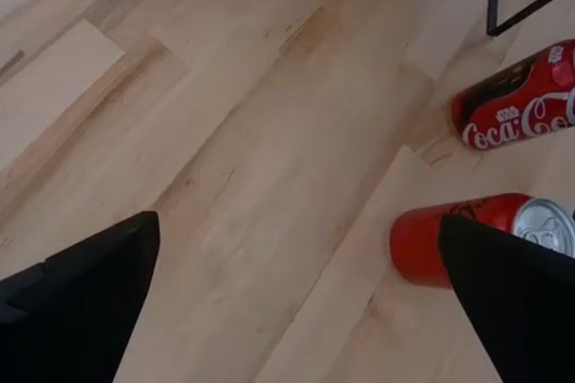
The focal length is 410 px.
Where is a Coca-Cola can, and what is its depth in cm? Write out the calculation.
Location: (560, 89)
Opposite edges: (530, 56), (551, 131)
Size in pixels = √((551 − 530)² + (131 − 56)²) = 78 px
Actual size ≈ 6.0 cm
Distance = focal length × actual size ÷ size in pixels = 410 × 6.0 ÷ 78 = 31.5 cm
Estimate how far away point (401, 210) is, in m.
0.36
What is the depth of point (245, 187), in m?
0.32
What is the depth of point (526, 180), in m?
0.41
